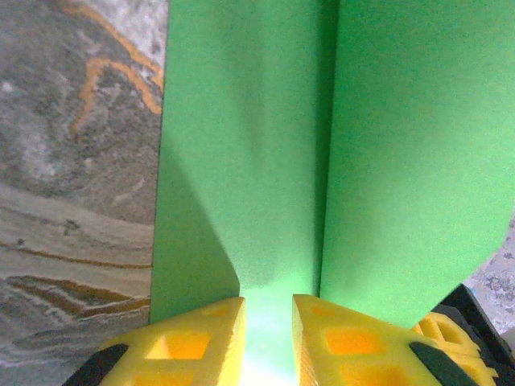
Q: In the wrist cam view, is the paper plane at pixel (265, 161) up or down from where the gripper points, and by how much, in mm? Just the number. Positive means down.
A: -48
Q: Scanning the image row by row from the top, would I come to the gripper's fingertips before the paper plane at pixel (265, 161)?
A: no
